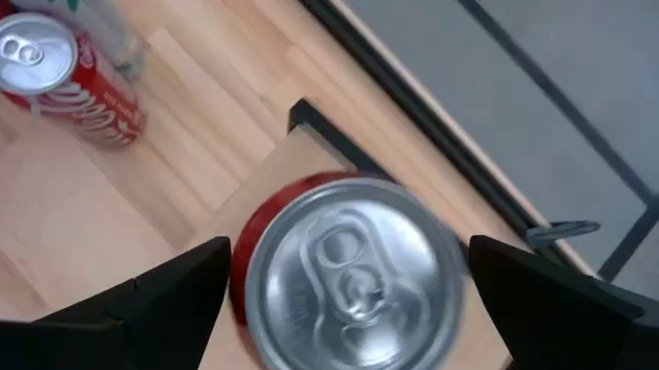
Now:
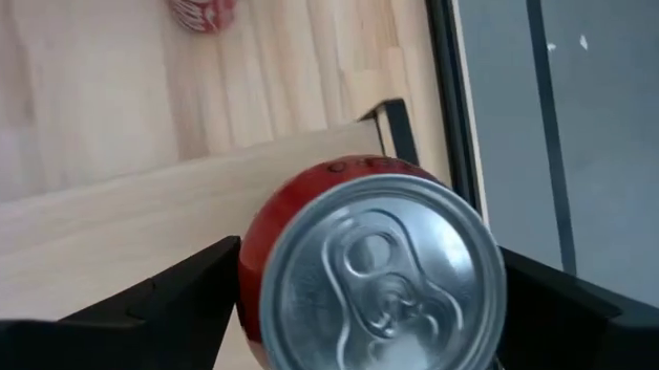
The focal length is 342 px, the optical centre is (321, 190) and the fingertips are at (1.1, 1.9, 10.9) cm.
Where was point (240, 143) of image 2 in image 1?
[215, 204]
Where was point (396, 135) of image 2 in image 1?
[321, 129]
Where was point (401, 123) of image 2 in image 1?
[318, 117]
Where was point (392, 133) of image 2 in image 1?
[317, 129]
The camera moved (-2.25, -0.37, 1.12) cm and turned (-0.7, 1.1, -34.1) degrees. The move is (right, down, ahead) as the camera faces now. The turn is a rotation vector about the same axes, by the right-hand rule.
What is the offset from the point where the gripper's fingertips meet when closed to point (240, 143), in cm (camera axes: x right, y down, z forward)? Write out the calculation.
In image 1: (215, 204)
Lens distortion: small
Without the rotation = (215, 204) rotated by (0.7, -1.1, 34.1) degrees = (220, 136)
Parallax in x = 220 − 240 = -20 px
Pixels from centre = 220 − 321 = -101 px
Depth = (focal length × move right − pixels from centre × move ahead) ÷ parallax = (342 × (-2.25) − (-101) × 1.12) ÷ (-20) = (-769.5 − (-113.12)) ÷ (-20) = -656.38 ÷ (-20) = 32.8 cm
Right of the camera = (x − centre x) × depth ÷ focal length = (240 − 321) × 32.8 ÷ 342 = -7.8 cm
Down from the camera = (y − centre y) × depth ÷ focal length = (143 − 190) × 32.8 ÷ 342 = -4.5 cm
Offset = (right, down, depth) − fingertips = (-7.8, -4.5, 32.8) − (1.1, 1.9, 10.9) = (-8.9, -6.4, 21.9) cm
Between the fingers? no
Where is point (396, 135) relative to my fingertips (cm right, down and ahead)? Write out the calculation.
In image 1: (321, 129)
Lens distortion: small
Without the rotation = (321, 129) rotated by (0.7, -1.1, 34.1) degrees = (350, 134)
Parallax in x = 350 − 396 = -46 px
Pixels from centre = 350 − 321 = 29 px
Depth = (focal length × move right − pixels from centre × move ahead) ÷ parallax = (342 × (-2.25) − 29 × 1.12) ÷ (-46) = (-769.5 − 32.48) ÷ (-46) = -801.98 ÷ (-46) = 17.4 cm
Right of the camera = (x − centre x) × depth ÷ focal length = (396 − 321) × 17.4 ÷ 342 = 3.8 cm
Down from the camera = (y − centre y) × depth ÷ focal length = (135 − 190) × 17.4 ÷ 342 = -2.8 cm
Offset = (right, down, depth) − fingertips = (3.8, -2.8, 17.4) − (1.1, 1.9, 10.9) = (2.7, -4.7, 6.5) cm
Between the fingers? no
